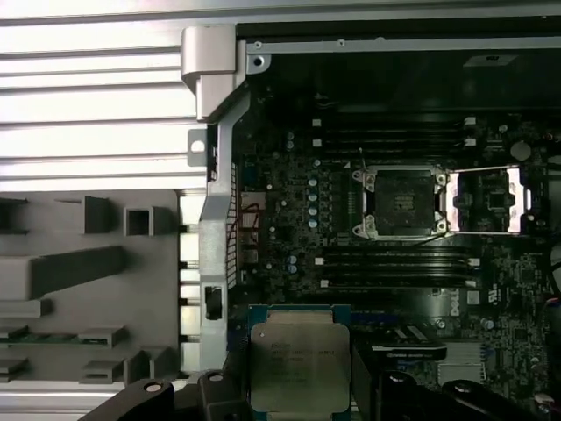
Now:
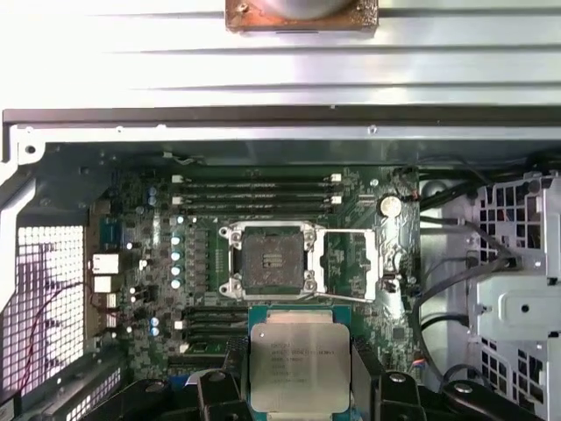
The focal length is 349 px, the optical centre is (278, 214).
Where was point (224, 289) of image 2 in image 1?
[357, 230]
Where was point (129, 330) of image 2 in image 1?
[269, 266]
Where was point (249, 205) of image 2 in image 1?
[380, 150]
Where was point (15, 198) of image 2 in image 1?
[230, 111]
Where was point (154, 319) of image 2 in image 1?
[292, 257]
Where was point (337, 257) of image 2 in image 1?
[466, 200]
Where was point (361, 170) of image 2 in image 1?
[489, 117]
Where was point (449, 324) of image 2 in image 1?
out of view
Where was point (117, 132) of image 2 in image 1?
[338, 44]
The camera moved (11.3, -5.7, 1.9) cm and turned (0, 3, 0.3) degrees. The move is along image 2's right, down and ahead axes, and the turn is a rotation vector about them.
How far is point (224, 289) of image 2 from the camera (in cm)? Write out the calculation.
Same point in image 1: (357, 230)
Lens distortion: small
With the camera's turn undone = (357, 230) rotated by (0, -3, -0.3) degrees = (338, 229)
Parallax in x = 338 − 224 = 114 px
Pixels from centre = 338 − 278 = 60 px
Depth = (focal length × move right − pixels from centre × move ahead) ÷ parallax = (349 × 11.3 − 60 × 1.9) ÷ 114 = (3943.7 − 114) ÷ 114 = 3829.7 ÷ 114 = 33.6 cm
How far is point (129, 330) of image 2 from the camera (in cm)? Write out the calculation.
Same point in image 1: (269, 266)
Lens distortion: small
With the camera's turn undone = (269, 266) rotated by (0, -3, -0.3) degrees = (251, 266)
Parallax in x = 251 − 129 = 122 px
Pixels from centre = 251 − 278 = -27 px
Depth = (focal length × move right − pixels from centre × move ahead) ÷ parallax = (349 × 11.3 − (-27) × 1.9) ÷ 122 = (3943.7 − (-51.3)) ÷ 122 = 3995 ÷ 122 = 32.7 cm
